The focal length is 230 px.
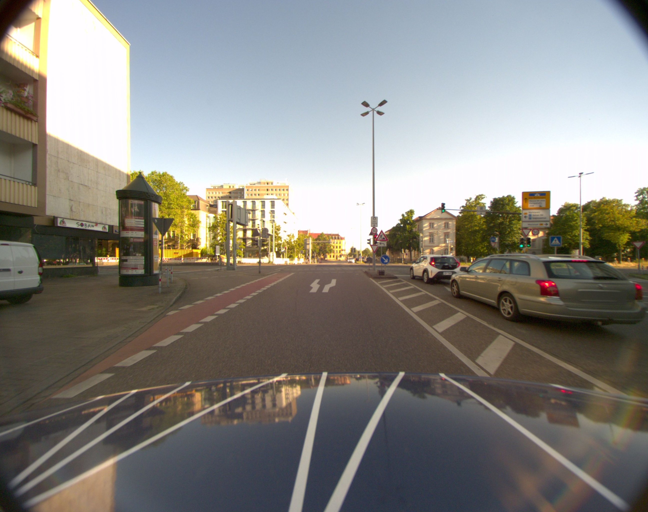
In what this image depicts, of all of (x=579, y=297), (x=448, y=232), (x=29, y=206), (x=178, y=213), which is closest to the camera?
(x=579, y=297)

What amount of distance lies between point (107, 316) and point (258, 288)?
19.5 ft

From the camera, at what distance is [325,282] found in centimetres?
1371

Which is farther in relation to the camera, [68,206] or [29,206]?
[68,206]

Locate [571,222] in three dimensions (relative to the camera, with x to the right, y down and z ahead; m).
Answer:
(55.75, -8.27, 51.61)

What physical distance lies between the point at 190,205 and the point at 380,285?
5686 cm

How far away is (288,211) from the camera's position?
78.5m

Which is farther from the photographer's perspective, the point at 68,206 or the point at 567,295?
the point at 68,206

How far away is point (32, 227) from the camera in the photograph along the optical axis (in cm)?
999

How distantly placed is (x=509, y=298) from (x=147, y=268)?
13596mm

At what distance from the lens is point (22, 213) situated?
369 inches

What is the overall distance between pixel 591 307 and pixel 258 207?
6871cm

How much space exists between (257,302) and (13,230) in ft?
37.8

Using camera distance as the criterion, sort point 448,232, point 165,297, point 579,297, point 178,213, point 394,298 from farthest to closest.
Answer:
point 448,232
point 178,213
point 165,297
point 394,298
point 579,297

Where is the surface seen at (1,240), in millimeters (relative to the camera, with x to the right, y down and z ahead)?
(-13794, -750, 9704)

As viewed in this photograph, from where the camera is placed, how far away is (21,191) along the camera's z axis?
938 cm

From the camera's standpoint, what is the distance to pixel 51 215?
1283 centimetres

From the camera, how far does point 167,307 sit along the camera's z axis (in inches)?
295

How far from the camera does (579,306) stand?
3.99 m

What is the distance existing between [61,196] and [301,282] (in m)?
14.9

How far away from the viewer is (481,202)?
59325mm

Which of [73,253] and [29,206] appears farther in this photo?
[73,253]

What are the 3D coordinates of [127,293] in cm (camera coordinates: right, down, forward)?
(-830, 145, 953)
